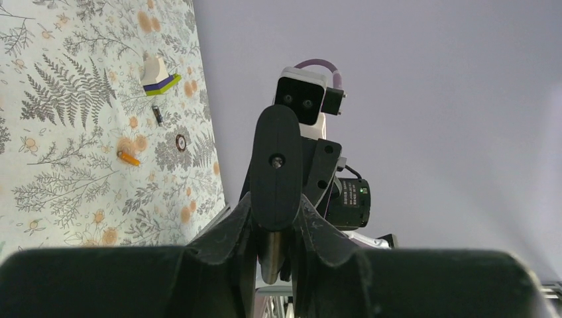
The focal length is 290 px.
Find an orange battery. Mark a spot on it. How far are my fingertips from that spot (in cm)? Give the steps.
Where the fingertips would meet: pixel (278, 198), depth: about 14.9 cm
Orange battery: pixel (127, 158), depth: about 46.5 cm
Ahead = object depth - fingertip depth = 46.5 - 14.9 = 31.6 cm
Right of the fingertips: about -25.2 cm
Down from the fingertips: about -2.4 cm
Distance = sqrt(ahead^2 + right^2 + down^2) = sqrt(31.6^2 + (-25.2)^2 + (-2.4)^2) = 40.5 cm
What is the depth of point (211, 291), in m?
0.05
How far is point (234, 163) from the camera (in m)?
0.87
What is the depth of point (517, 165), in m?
0.75
